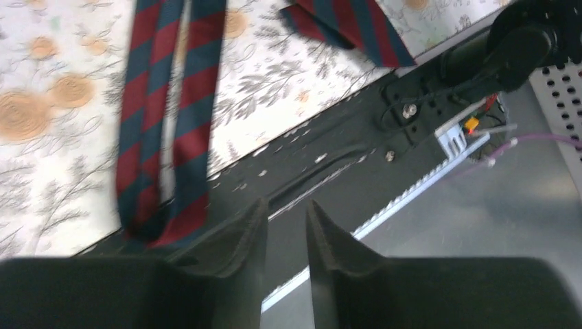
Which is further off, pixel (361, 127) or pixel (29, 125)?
pixel (361, 127)
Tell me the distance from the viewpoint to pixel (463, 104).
around 32.7 cm
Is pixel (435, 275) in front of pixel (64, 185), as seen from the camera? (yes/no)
yes
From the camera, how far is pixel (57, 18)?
around 23.7 cm
